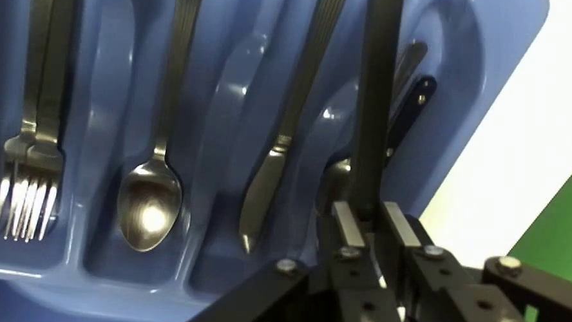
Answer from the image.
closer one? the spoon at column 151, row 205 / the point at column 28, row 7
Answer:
point at column 28, row 7
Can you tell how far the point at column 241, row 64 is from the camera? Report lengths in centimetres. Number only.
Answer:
26.0
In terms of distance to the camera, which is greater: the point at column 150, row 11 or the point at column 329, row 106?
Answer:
point at column 329, row 106
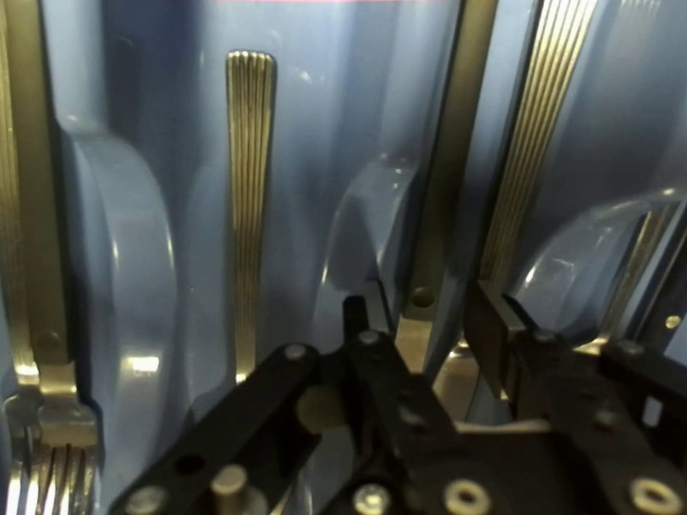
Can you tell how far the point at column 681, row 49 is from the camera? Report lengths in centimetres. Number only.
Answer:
14.0
